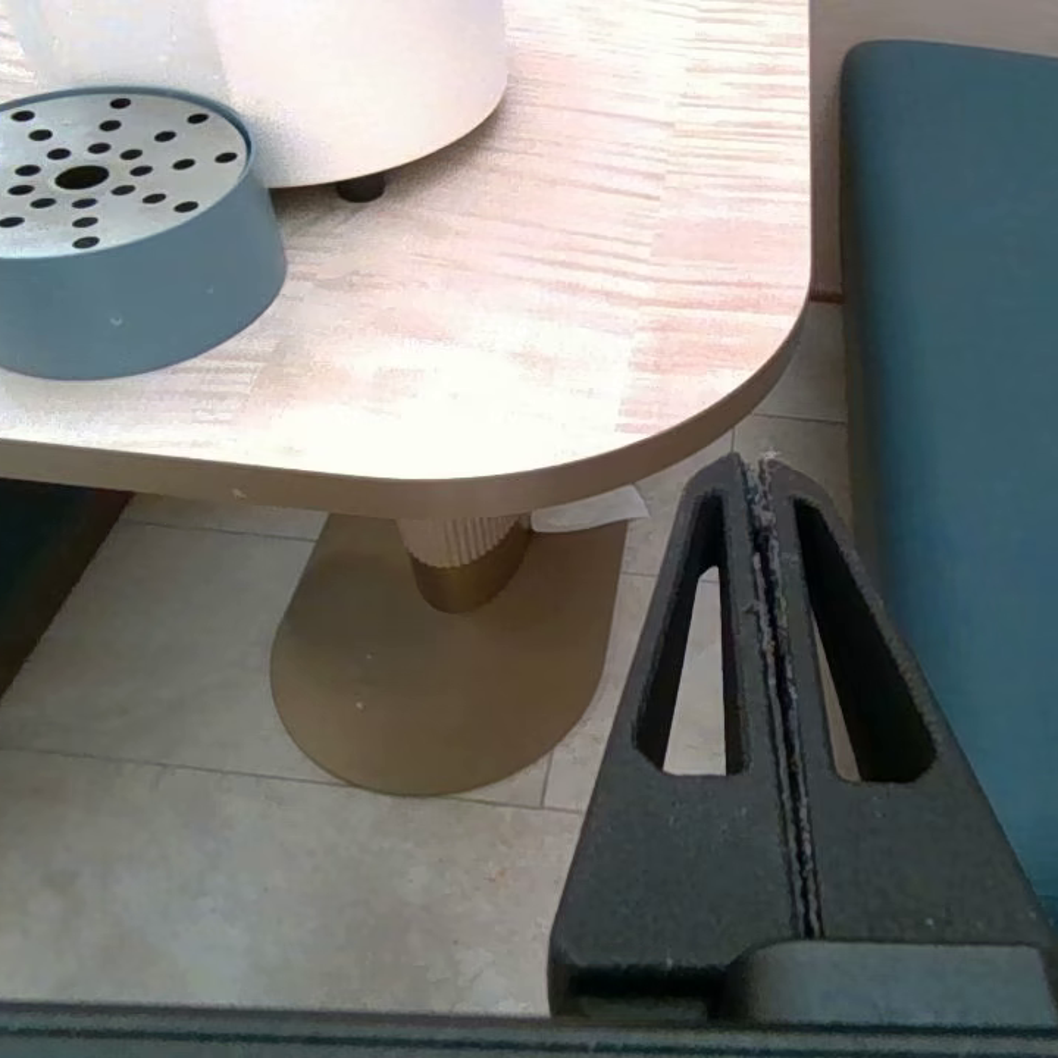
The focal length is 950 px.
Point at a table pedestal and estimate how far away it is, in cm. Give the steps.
Location: (434, 688)
Edge pixels: (272, 654), (604, 657)
Apparent span = √((604 - 272)² + (657 - 654)²) = 332 px
Physical span ≈ 38.4 cm
Depth = focal length × physical span / apparent span = 950 × 38.4 / 332 = 109.9 cm
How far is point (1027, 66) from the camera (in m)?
1.19
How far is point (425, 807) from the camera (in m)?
0.98
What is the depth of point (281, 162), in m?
0.39
